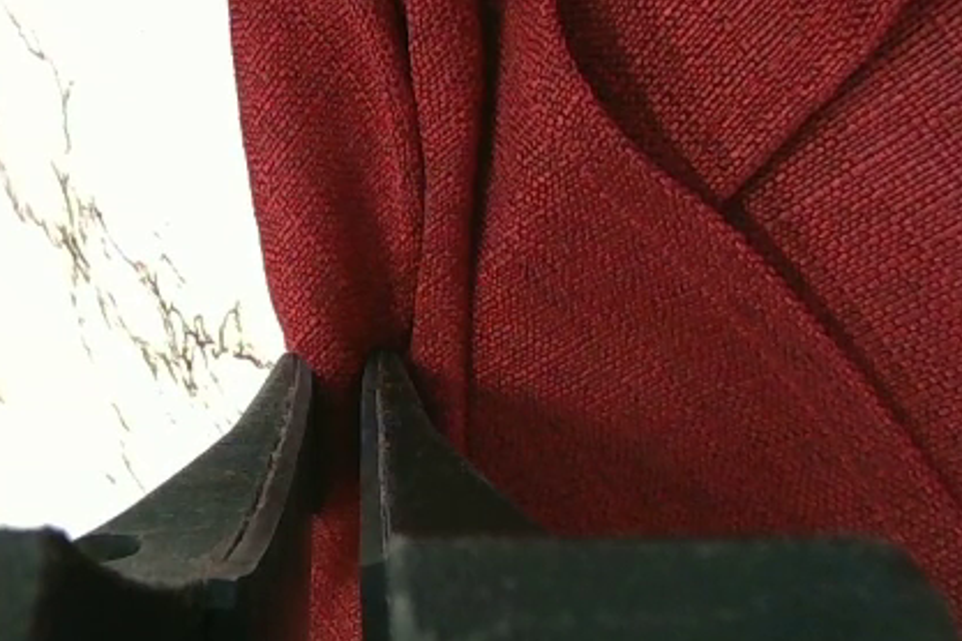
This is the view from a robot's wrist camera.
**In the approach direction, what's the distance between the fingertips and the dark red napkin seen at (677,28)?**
~0.5 centimetres

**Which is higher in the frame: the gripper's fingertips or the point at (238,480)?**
the gripper's fingertips

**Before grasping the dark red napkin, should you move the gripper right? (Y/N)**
Y

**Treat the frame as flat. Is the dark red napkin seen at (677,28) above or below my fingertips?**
above

